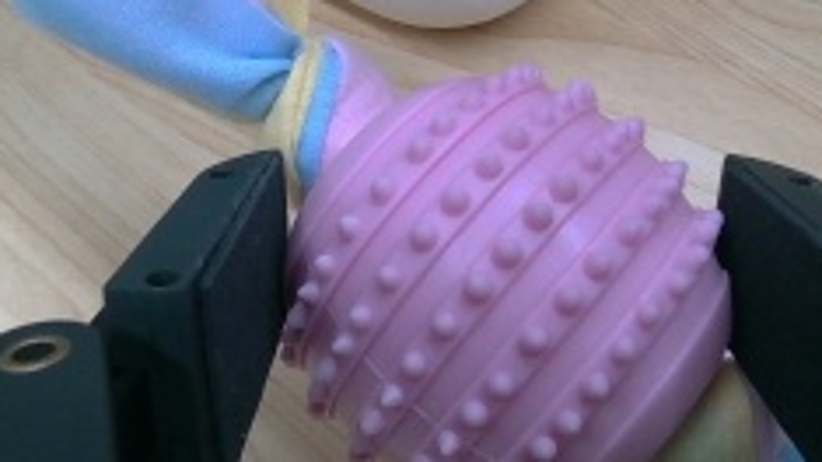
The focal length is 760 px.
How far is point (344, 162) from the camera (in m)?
0.09
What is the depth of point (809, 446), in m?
0.08
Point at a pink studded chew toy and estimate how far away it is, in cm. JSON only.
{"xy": [508, 281], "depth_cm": 8.2}
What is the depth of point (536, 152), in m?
0.09
